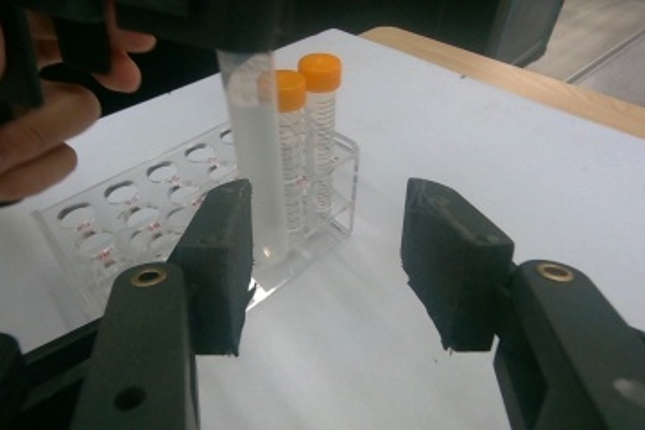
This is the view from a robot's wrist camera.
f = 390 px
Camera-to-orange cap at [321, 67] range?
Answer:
18 cm
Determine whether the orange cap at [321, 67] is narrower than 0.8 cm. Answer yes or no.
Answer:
no
